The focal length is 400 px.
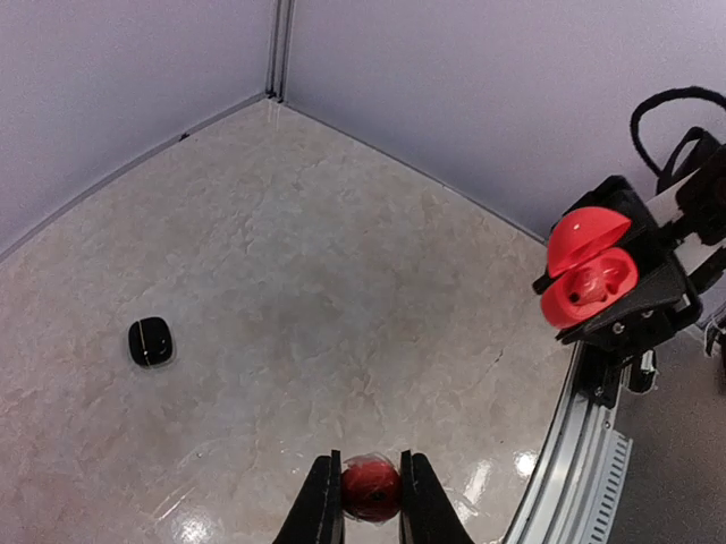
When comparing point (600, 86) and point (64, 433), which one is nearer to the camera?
point (64, 433)

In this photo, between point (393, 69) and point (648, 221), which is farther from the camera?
point (393, 69)

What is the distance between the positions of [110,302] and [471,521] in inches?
18.33

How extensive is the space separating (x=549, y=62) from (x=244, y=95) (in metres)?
0.580

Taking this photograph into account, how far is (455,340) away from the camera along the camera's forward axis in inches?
18.58

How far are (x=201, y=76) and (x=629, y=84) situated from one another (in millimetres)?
700

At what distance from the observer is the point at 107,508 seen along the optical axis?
0.275 meters

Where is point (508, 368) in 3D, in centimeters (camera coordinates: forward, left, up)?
(45.9, -17.6, -11.7)

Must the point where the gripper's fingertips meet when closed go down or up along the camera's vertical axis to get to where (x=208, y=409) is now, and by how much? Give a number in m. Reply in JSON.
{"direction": "down", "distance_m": 0.085}

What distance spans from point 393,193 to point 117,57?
1.573 ft

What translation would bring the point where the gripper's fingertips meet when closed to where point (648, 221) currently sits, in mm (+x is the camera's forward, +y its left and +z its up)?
(89, -157, 79)

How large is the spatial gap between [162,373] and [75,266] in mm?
205

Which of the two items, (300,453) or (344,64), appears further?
(344,64)

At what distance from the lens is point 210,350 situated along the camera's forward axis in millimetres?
404

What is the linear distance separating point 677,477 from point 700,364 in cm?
24.3

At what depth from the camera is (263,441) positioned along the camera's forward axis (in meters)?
0.356

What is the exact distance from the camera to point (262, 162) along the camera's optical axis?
2.011ft

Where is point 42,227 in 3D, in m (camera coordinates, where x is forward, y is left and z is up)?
(0.457, 0.476, 0.067)

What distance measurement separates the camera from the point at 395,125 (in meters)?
0.724

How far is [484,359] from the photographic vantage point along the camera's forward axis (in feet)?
1.513

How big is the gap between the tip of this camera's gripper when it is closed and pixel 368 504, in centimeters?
1.1

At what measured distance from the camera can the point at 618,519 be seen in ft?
1.128

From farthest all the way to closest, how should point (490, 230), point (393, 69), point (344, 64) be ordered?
point (344, 64) > point (393, 69) > point (490, 230)

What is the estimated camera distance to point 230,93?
2.314 feet

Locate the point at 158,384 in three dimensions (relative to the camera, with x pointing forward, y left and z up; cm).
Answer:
(36.6, 21.2, -11.5)

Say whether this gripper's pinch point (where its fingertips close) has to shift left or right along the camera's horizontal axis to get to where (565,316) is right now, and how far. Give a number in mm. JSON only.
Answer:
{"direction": "right", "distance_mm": 80}

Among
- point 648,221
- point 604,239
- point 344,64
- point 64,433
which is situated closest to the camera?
point 604,239
